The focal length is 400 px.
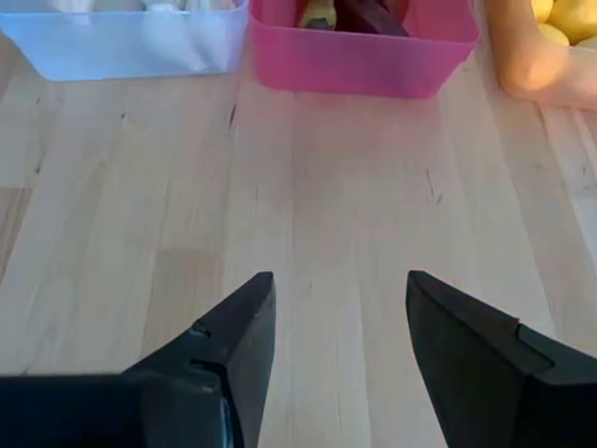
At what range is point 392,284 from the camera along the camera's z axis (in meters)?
0.29

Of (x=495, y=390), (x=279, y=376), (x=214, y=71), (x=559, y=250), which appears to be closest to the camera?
(x=495, y=390)

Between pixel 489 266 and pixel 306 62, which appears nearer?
pixel 489 266

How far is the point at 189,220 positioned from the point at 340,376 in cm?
14.9

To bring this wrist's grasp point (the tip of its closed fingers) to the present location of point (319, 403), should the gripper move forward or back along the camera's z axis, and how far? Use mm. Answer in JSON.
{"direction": "forward", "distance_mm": 139}

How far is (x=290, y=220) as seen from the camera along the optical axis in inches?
11.94

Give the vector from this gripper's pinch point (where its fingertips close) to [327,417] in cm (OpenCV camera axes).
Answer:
(0.7, 9.9, 13.6)

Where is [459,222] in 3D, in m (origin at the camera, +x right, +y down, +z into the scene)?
(0.127, -0.002, 0.319)

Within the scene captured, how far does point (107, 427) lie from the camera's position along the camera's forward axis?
0.123 ft

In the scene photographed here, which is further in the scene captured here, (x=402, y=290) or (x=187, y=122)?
(x=187, y=122)

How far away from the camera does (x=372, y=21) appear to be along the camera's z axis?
355 millimetres

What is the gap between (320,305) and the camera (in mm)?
276

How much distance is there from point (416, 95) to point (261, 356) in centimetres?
33.3

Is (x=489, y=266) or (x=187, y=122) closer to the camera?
(x=489, y=266)

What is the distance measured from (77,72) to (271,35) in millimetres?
166

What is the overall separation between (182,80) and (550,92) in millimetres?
340

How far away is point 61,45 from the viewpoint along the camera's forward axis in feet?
1.01

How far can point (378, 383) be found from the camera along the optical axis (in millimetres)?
257

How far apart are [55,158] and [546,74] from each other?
42.0 cm

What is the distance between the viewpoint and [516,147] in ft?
1.19

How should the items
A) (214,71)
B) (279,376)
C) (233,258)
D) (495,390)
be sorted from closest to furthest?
(495,390) → (279,376) → (233,258) → (214,71)

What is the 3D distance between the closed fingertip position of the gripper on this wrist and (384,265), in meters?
0.19

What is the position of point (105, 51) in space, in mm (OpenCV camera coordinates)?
(-154, -137, 321)

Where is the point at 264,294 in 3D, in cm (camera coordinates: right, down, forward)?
(-0.7, 1.5, 8.9)

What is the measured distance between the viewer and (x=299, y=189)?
316mm

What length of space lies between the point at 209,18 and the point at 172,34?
0.03m

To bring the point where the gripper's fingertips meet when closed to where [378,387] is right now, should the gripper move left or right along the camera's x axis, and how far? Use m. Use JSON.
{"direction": "right", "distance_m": 0.040}
